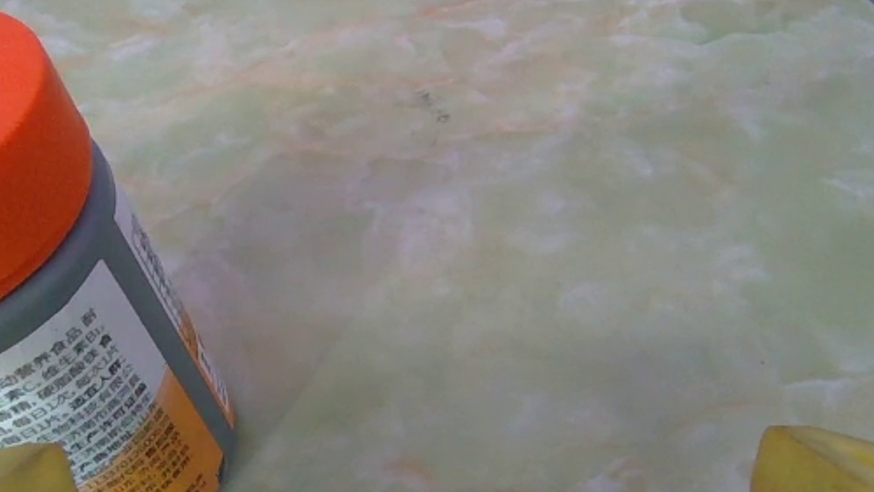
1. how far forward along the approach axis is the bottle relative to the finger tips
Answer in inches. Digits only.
0.2
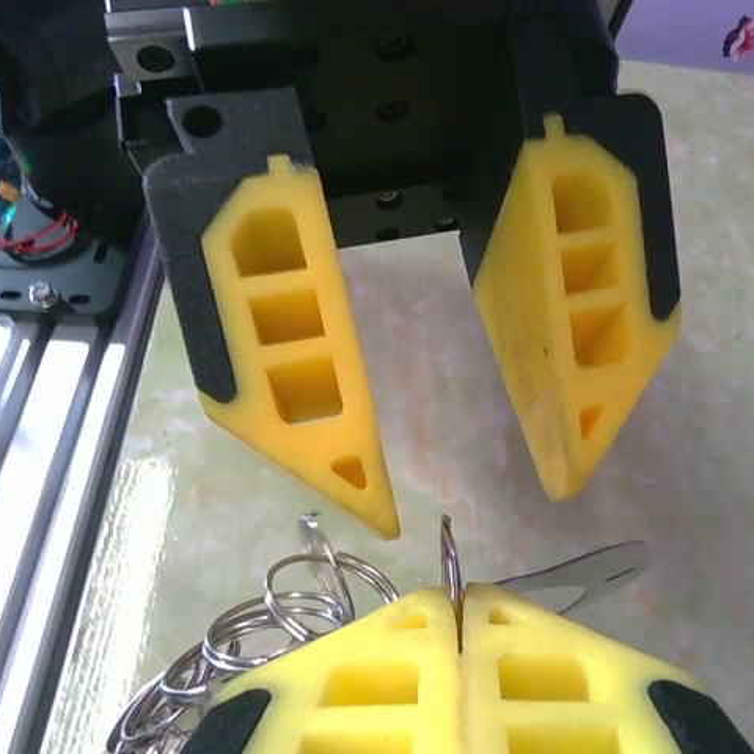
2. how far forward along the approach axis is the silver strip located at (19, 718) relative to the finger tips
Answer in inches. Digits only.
3.6
